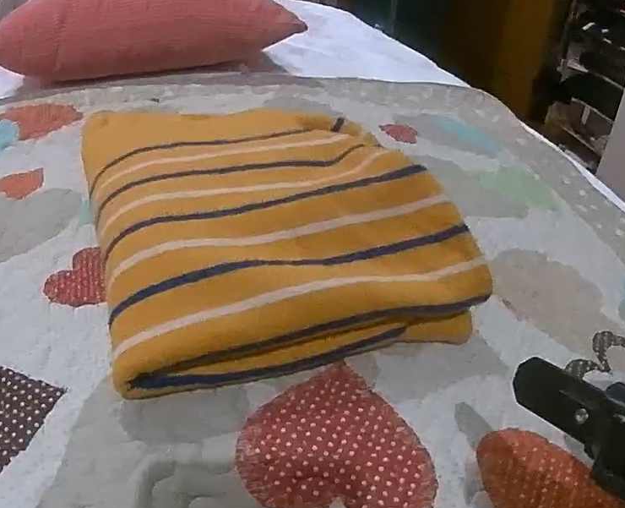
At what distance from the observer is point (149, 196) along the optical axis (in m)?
0.271

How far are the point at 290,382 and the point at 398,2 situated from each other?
3437 mm

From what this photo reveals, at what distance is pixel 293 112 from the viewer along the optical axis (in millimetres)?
371

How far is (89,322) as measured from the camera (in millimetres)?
263

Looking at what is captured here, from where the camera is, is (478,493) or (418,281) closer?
(478,493)

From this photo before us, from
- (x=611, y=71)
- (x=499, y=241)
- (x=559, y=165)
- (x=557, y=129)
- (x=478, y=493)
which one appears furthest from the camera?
(x=557, y=129)

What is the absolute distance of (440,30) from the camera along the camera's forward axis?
10.749 ft

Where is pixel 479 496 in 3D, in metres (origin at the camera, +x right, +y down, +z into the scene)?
(0.078, 0.102, 0.204)

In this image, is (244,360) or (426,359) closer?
(244,360)

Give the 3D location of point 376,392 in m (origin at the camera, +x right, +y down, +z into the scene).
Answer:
(0.032, 0.067, 0.247)

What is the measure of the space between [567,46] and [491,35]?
2.360ft

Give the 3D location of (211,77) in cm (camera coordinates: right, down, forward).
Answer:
(-12.1, -23.5, 64.3)

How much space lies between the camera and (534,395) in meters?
0.168

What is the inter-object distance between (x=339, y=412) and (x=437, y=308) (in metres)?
0.076

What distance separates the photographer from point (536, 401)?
0.167 meters

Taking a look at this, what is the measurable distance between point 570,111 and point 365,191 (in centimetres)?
249.7

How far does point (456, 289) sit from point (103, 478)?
0.199 m

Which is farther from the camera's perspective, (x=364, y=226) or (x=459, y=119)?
(x=459, y=119)

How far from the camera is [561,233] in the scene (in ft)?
1.414

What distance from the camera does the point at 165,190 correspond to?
27.6cm

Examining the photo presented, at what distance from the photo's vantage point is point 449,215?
28.7 cm

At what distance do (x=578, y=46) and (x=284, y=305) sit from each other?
2455 mm

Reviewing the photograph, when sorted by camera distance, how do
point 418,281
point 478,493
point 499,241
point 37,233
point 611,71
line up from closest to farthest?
point 478,493, point 418,281, point 37,233, point 499,241, point 611,71
